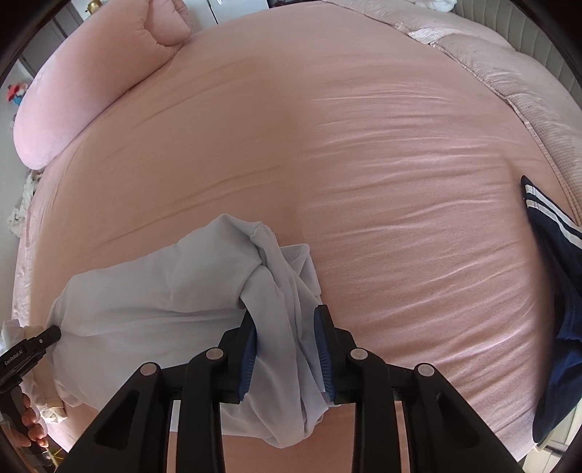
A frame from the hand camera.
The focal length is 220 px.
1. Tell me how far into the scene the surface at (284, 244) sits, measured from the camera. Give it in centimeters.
about 16.7 cm
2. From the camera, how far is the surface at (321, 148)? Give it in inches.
about 7.5 in
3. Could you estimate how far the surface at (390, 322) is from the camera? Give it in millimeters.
about 136 mm
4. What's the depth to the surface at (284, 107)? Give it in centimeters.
about 21.9 cm
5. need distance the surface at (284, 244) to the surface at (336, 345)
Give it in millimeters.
about 104 mm
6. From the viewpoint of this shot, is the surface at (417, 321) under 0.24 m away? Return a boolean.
true
